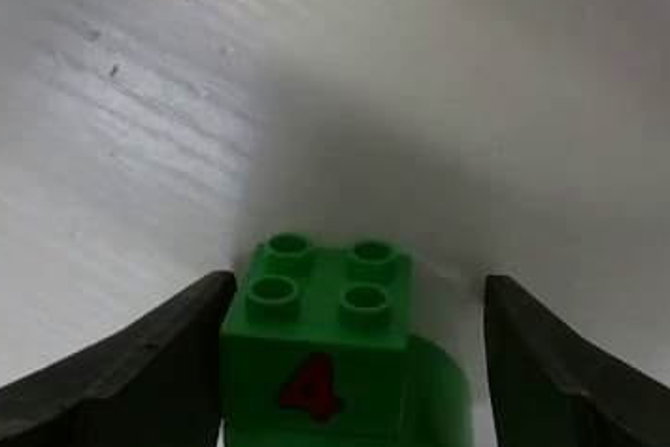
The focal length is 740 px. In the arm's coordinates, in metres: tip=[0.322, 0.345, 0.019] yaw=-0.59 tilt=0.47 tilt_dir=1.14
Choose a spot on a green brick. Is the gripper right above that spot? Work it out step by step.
Green brick: at (314, 338)
Going straight down, the gripper lands at: (357, 291)
Offset right in the image ≈ -0.004 m
Offset up in the image ≈ 0.008 m, after correcting for the viewing angle (in raw pixels, the point is below the landing spot)
Image right, in the arm's axes = (cos(yaw), sin(yaw)) = (cos(-0.59), sin(-0.59)) = (0.831, -0.556)
Image up, in the arm's axes = (-sin(yaw), cos(yaw)) = (0.556, 0.831)
Move = offset right × image right + offset up × image up = -0.004 × (0.831, -0.556) + 0.008 × (0.556, 0.831) = (0.001, 0.009) m
Target = tip + move = (0.322, 0.345) + (0.001, 0.009) = (0.323, 0.354) m
Length of the move = √(0.001² + 0.009²) = 0.009 m
Lined up (within 0.02 m)? 0.009 < 0.02, so yes
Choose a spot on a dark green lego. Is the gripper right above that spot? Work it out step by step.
Dark green lego: at (346, 410)
Going straight down, the gripper lands at: (357, 291)
Offset right in the image ≈ 0.002 m
Offset up in the image ≈ -0.006 m
Image right, in the arm's axes = (cos(yaw), sin(yaw)) = (cos(-0.59), sin(-0.59)) = (0.831, -0.556)
Image up, in the arm's axes = (-sin(yaw), cos(yaw)) = (0.556, 0.831)
Move = offset right × image right + offset up × image up = 0.002 × (0.831, -0.556) + (-0.006) × (0.556, 0.831) = (-0.002, -0.006) m
Target = tip + move = (0.322, 0.345) + (-0.002, -0.006) = (0.320, 0.339) m
Length of the move = √((-0.002)² + (-0.006)²) = 0.006 m
Lined up (within 0.02 m)? 0.006 < 0.02, so yes
